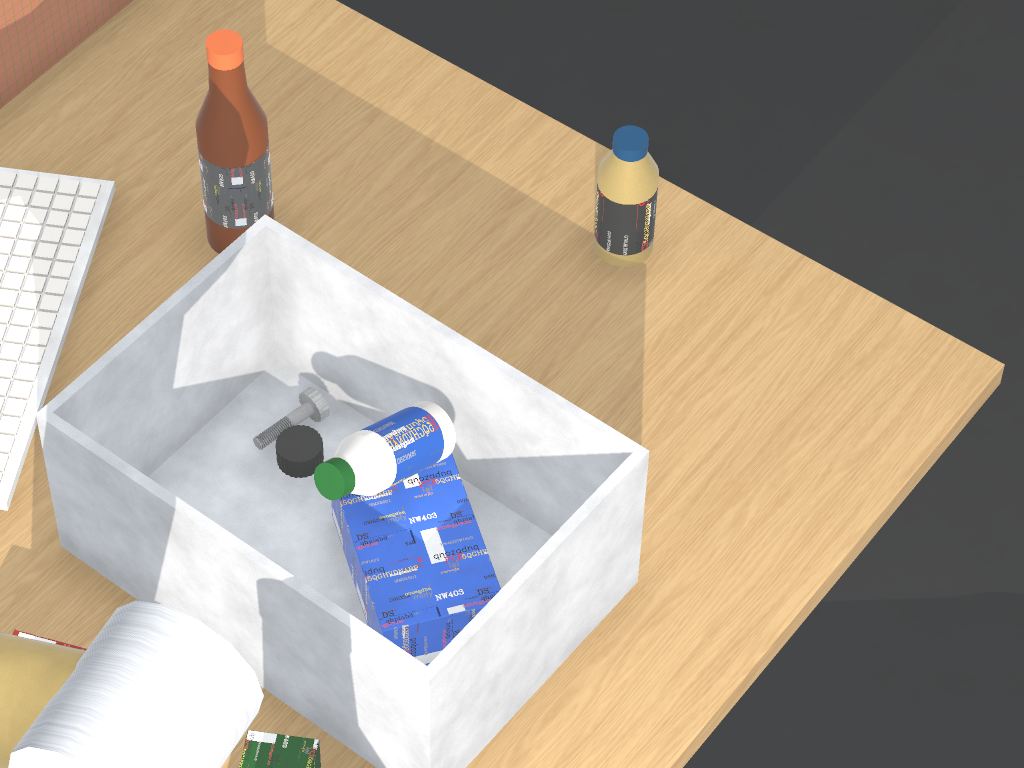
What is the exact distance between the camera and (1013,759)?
2.960 metres

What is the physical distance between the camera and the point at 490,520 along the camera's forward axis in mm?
2224

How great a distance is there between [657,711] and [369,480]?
28.4 centimetres

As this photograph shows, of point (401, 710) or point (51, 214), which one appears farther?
point (51, 214)

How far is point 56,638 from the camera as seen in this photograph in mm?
2150

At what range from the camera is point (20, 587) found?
2180 mm

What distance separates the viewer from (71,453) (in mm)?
2077

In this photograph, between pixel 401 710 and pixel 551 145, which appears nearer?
pixel 401 710

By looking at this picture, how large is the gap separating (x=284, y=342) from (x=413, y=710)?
435 millimetres

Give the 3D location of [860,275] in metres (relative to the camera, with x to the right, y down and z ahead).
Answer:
(0.427, -0.133, 3.391)

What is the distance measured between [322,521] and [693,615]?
30.7 centimetres

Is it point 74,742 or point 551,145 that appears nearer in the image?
point 74,742

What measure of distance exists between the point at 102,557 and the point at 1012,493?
4.454 feet

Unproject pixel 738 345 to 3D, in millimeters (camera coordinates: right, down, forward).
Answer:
(192, -33, 2347)

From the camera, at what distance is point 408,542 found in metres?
2.128

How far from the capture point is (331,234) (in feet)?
7.939

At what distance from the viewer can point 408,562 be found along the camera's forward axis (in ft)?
6.944
